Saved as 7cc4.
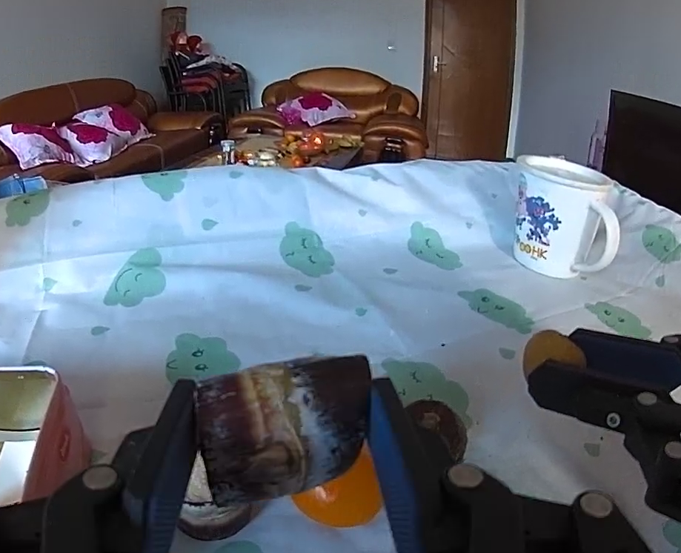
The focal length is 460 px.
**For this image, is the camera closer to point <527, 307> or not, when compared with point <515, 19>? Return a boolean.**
true

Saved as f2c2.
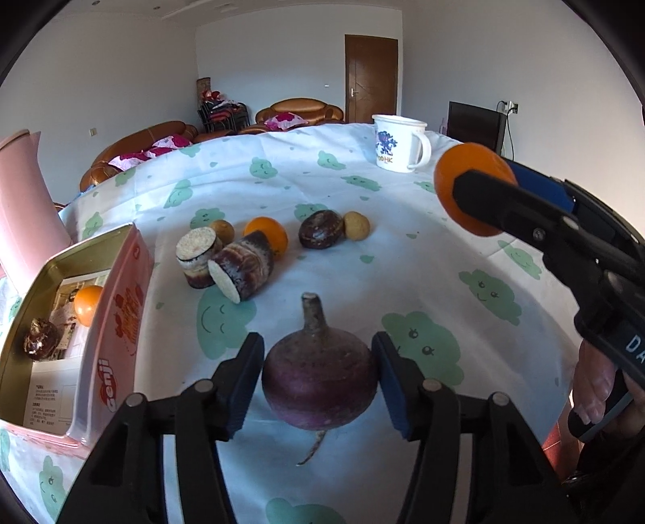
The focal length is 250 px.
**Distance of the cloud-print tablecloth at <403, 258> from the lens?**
approx. 0.21 m

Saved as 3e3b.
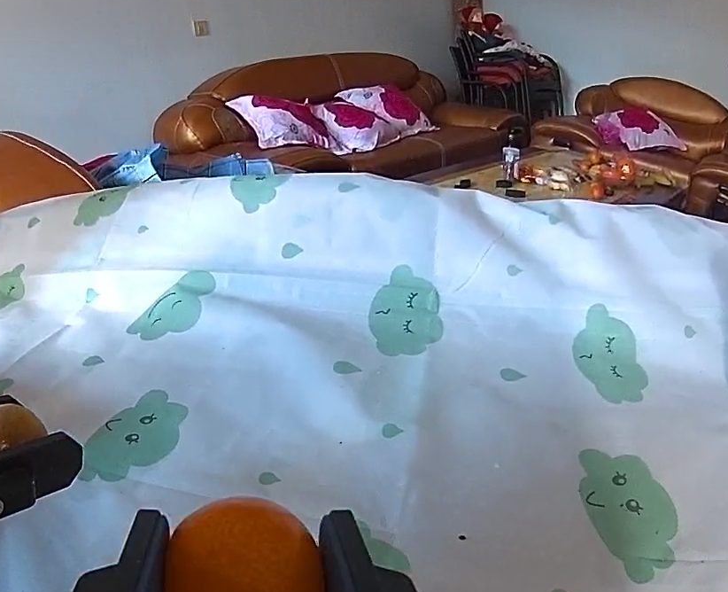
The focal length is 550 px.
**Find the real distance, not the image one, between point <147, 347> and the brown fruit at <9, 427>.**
approx. 0.17 m

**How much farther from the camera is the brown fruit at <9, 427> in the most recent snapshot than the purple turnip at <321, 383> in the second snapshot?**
0.05 m

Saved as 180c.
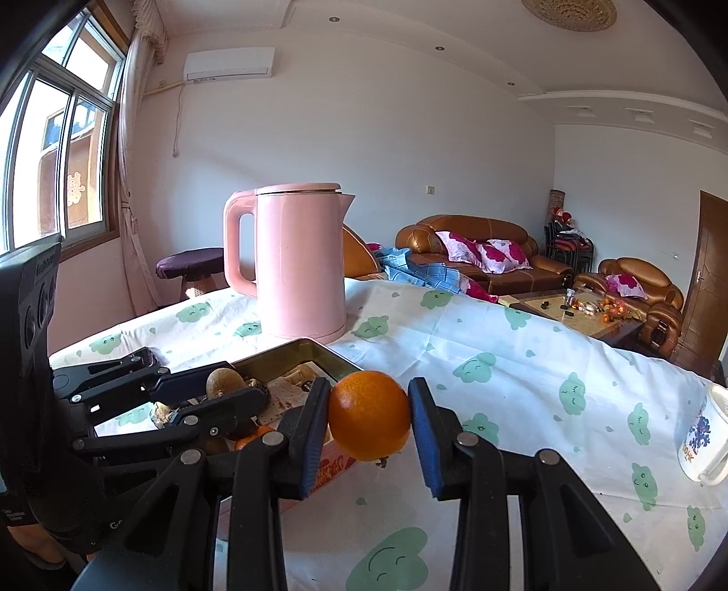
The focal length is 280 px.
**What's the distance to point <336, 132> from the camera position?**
approx. 2.18 m

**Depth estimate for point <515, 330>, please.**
approx. 0.37 m

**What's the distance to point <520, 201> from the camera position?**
approx. 3.31 m

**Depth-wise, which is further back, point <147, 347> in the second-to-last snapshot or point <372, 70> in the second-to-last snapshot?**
point <372, 70> in the second-to-last snapshot

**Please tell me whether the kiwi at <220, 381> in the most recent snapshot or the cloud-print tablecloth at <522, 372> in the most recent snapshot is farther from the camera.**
the cloud-print tablecloth

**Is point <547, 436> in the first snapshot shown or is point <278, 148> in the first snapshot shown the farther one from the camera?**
point <278, 148> in the first snapshot shown

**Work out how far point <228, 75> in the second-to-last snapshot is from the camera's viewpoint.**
approx. 2.63 m

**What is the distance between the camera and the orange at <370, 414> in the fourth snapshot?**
approx. 0.10 m

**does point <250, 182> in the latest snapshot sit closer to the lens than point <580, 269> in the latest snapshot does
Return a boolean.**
true

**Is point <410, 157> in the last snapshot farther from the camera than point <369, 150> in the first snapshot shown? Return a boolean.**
false

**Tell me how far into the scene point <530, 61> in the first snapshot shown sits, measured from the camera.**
approx. 3.61 m

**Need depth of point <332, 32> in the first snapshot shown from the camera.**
approx. 3.86 m

